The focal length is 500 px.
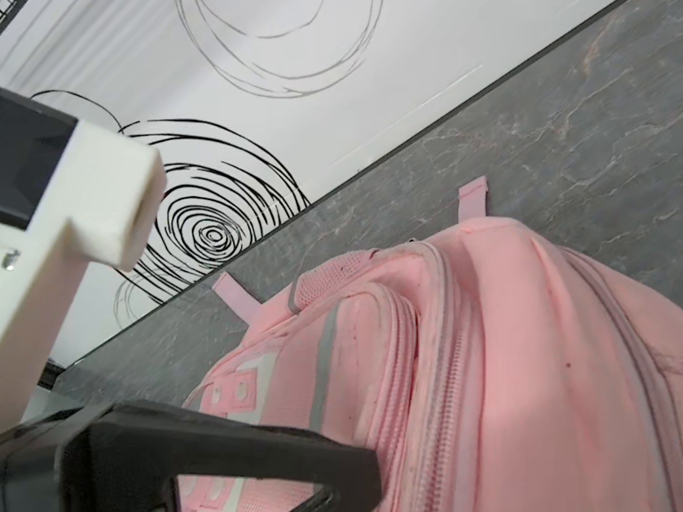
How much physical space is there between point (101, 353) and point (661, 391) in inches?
31.76

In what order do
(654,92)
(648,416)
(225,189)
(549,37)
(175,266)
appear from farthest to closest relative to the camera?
(175,266) > (225,189) > (549,37) > (654,92) > (648,416)

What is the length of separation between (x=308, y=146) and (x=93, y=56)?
0.763ft

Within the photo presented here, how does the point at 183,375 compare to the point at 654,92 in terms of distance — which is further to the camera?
the point at 183,375

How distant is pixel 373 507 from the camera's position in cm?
14.9

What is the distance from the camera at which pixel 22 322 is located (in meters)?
0.12

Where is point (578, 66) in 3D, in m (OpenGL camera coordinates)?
(0.208, 0.155, -0.422)

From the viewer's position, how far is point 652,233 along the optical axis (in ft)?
0.97

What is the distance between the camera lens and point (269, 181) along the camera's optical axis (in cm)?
64.3

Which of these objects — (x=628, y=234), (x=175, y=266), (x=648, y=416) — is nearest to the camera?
(x=648, y=416)

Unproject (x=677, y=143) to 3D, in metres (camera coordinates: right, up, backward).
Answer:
(0.228, 0.071, -0.318)

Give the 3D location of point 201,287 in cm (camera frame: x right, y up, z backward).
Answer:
(-18.0, -4.1, -68.5)

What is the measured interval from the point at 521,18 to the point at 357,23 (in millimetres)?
161

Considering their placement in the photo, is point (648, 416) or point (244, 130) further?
point (244, 130)

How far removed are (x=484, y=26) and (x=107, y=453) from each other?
0.49 meters

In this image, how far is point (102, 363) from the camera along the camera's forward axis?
2.540 ft

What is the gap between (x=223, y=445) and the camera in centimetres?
13.2

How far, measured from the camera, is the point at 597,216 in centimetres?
33.0

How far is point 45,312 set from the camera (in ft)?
0.43

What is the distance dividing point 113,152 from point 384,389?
9.7 cm

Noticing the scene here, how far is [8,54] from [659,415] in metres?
0.65

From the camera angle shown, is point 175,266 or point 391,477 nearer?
point 391,477

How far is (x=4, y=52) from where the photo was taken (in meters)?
0.56
